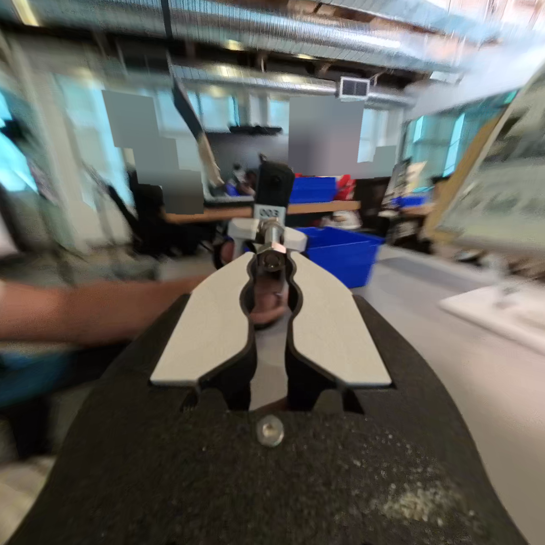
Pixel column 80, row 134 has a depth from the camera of 387 centimeters.
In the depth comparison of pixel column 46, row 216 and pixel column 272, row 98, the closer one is pixel column 46, row 216.
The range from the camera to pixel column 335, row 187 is 103 centimeters.
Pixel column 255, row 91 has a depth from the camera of 422 centimeters.
